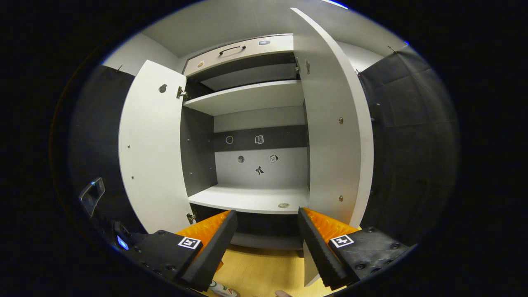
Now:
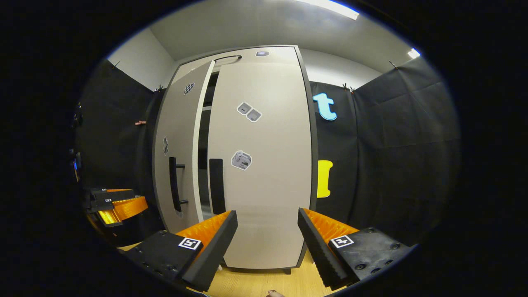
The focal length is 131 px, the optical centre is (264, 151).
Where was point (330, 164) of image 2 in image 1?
hidden
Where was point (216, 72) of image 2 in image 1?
[223, 63]
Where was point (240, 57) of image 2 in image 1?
[244, 47]
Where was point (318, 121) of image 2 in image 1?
hidden
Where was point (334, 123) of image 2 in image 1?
hidden
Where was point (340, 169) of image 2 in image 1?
hidden
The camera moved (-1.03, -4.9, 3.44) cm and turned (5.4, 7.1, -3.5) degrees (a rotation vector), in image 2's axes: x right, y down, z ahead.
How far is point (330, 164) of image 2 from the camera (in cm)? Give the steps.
Match in image 1: hidden, so can't triangulate
Depth ≈ 82.8 cm
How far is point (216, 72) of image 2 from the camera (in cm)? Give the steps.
Match in image 1: (223, 63)
Lens distortion: too large to triangulate
Depth ≈ 36.3 cm
